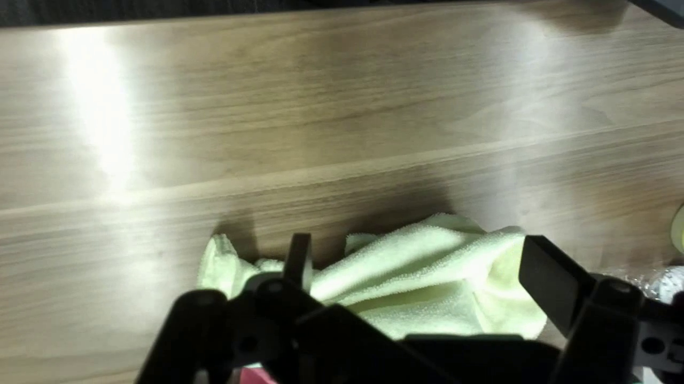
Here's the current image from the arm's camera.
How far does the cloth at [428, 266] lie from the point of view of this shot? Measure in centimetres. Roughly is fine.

I'd say 28 cm.

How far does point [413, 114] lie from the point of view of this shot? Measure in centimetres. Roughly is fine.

I'd say 30 cm.

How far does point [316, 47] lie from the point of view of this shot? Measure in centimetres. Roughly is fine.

I'd say 27 cm.

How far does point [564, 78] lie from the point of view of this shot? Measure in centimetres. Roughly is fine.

I'd say 32 cm.

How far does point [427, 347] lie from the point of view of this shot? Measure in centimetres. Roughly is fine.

I'd say 9 cm.

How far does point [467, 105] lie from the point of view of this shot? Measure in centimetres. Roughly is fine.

I'd say 31 cm.

